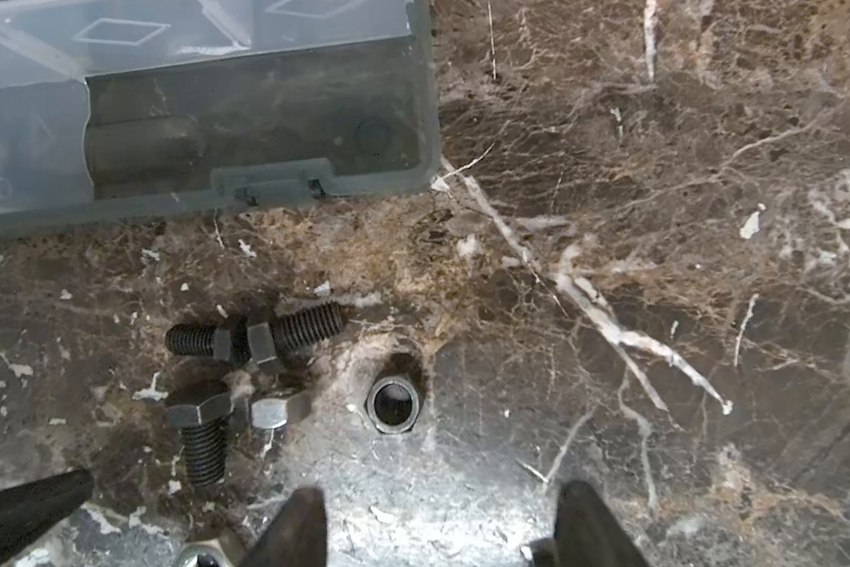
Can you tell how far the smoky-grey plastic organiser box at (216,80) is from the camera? That's 217mm.
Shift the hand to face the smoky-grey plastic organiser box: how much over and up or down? Translate 99mm left and 43mm up.
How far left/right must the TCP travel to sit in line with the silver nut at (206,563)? 93mm left.
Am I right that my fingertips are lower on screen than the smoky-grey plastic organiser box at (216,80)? Yes.
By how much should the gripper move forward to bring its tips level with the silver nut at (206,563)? The silver nut at (206,563): 58mm.
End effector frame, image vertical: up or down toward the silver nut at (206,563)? Go down to aim at the silver nut at (206,563).
